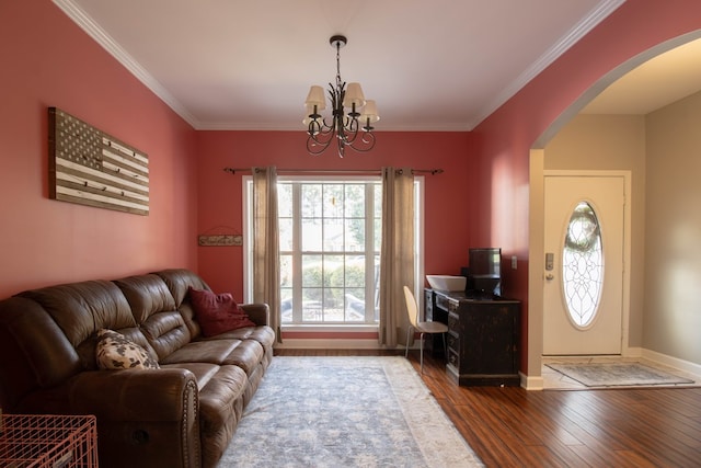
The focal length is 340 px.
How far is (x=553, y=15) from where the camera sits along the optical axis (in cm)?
230

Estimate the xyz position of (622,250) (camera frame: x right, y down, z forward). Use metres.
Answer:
(3.22, 0.19, 4.02)

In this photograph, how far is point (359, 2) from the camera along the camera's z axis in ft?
7.07

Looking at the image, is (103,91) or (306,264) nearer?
(103,91)

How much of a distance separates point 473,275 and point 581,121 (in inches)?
89.7

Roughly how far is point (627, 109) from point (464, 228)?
7.24 ft

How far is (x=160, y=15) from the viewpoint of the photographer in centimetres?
228

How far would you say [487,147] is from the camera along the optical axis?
13.1 feet

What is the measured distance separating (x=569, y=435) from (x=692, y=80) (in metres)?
3.44

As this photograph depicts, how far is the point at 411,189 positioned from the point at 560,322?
2.36m

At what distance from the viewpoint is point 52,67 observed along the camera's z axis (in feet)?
6.73

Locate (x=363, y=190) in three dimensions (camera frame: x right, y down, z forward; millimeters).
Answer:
(169, -588, 4570)

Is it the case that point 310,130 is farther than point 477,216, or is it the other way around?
point 477,216

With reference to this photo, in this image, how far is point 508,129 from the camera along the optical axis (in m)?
3.49

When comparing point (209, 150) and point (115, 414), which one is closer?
point (115, 414)

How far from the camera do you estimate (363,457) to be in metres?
2.13

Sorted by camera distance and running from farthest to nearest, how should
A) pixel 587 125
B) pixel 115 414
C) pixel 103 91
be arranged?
pixel 587 125 > pixel 103 91 > pixel 115 414

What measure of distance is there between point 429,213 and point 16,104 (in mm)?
3886

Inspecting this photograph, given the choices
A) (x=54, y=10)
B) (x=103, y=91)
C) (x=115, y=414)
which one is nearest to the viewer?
(x=115, y=414)

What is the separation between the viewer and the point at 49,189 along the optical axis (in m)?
2.03

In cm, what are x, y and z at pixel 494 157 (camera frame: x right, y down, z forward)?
(161, -86, 381)

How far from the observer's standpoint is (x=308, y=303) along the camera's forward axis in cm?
455

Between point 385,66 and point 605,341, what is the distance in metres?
3.97
